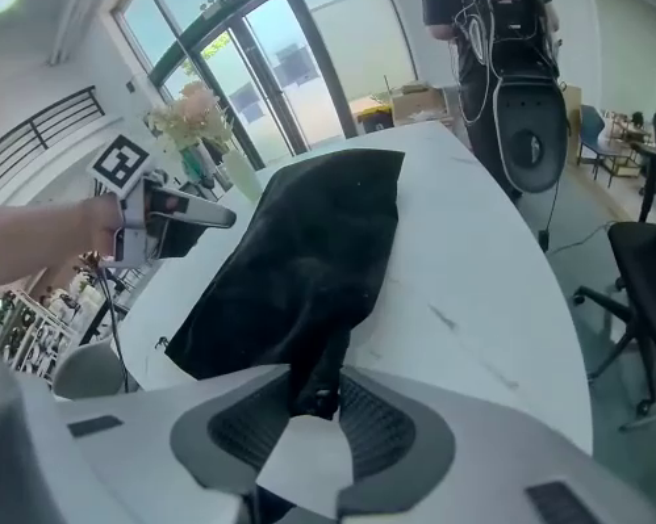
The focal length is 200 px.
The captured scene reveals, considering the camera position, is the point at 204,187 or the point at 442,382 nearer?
the point at 442,382

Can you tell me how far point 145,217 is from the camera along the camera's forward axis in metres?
0.172

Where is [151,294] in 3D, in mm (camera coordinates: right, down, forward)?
(-389, 71, 344)

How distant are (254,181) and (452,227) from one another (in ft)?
1.375

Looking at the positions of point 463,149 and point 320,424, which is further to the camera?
point 463,149

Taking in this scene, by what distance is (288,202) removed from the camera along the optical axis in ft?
0.642

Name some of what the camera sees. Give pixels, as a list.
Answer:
- bag (309, 242)

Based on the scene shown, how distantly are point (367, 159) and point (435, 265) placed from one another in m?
0.142

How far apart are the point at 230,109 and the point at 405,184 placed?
335.6 centimetres

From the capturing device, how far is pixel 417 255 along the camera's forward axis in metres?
0.179

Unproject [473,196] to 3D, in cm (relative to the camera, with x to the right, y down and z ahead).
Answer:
(17.5, -7.9, 20.5)

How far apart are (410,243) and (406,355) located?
110 millimetres

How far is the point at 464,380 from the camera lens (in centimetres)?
10.0

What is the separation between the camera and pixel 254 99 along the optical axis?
222.6 centimetres

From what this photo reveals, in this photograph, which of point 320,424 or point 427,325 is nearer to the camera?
point 320,424

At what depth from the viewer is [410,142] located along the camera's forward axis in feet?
1.235

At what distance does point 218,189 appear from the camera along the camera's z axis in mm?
3240

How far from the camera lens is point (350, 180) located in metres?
0.204
